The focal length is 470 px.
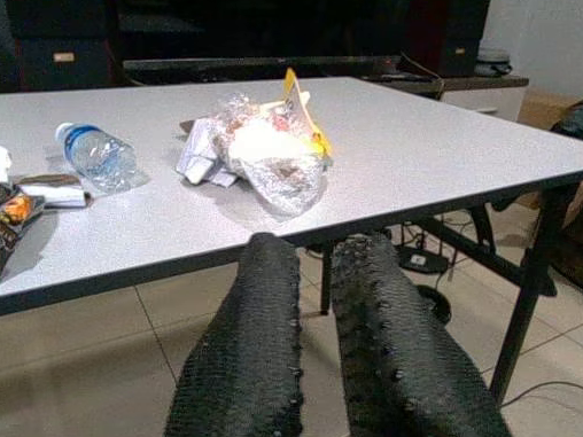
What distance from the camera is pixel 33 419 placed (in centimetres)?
100.4

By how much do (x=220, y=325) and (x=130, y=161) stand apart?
1.467ft

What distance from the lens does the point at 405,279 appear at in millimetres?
86

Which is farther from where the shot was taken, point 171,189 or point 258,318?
point 171,189

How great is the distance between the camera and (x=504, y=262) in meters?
0.83

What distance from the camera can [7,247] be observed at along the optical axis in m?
0.32

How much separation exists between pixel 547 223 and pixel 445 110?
0.28 metres

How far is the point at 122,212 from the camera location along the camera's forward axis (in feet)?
1.39

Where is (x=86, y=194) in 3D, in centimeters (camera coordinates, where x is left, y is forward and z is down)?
(20.1, 44.8, -2.4)

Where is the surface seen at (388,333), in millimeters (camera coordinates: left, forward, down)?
(-15, 71, 17)

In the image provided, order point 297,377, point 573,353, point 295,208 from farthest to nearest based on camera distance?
point 573,353 → point 295,208 → point 297,377

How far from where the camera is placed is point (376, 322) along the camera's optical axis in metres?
0.07

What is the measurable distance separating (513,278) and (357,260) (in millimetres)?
823

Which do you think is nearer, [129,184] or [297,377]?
[297,377]

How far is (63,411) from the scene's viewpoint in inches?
40.41

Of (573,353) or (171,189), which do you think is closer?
(171,189)

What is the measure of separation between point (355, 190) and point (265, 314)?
17.16 inches

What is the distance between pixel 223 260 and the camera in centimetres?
38.1

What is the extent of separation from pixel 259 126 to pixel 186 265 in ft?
0.61

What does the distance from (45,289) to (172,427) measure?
295 millimetres

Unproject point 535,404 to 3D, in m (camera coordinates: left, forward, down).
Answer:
(-0.569, 1.094, 0.434)

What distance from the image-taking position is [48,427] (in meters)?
0.99

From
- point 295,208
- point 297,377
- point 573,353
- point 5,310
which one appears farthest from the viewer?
point 573,353
